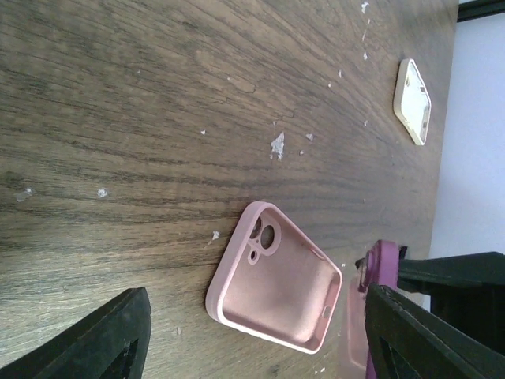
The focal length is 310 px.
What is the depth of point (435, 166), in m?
0.638
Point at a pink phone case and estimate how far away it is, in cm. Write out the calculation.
Location: (274, 292)
Edges: (257, 336), (299, 229)
Span in pixels = √((299 - 257)² + (336 - 229)²) = 115 px
Real span ≈ 8.3 cm
Distance = focal length × real span / span in pixels = 310 × 8.3 / 115 = 22.4 cm
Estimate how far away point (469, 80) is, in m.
0.702
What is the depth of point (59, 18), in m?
0.107
